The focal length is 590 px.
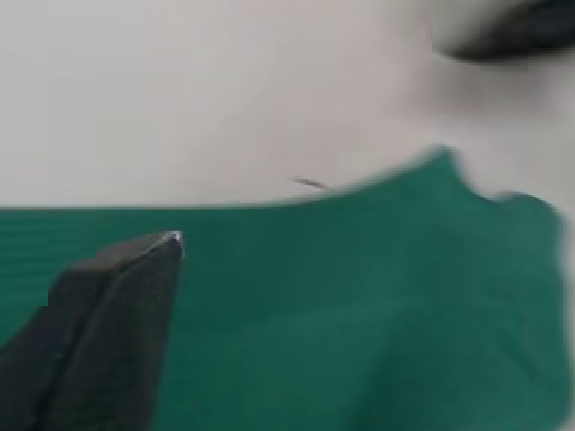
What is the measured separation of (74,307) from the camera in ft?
0.23

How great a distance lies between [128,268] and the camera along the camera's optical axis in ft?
0.26

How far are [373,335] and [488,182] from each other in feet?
0.28

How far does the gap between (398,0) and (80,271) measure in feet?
0.74

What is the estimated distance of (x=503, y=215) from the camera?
8.33 inches

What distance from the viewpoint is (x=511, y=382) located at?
176mm

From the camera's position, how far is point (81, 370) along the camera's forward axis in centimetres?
6.5

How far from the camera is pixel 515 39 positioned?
0.668ft

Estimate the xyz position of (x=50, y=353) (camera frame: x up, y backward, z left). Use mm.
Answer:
(-14, -64, 24)

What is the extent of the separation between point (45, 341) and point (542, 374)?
157 millimetres

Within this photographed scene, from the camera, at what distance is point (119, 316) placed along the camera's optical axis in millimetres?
74

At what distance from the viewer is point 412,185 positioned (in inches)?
8.17

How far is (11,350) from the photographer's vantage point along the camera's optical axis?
6.6 centimetres

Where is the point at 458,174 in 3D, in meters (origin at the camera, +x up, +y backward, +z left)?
(0.015, -0.217, -0.064)

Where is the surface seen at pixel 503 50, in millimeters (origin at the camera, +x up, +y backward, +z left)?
(61, -208, -79)

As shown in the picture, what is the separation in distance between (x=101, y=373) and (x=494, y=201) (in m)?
0.18
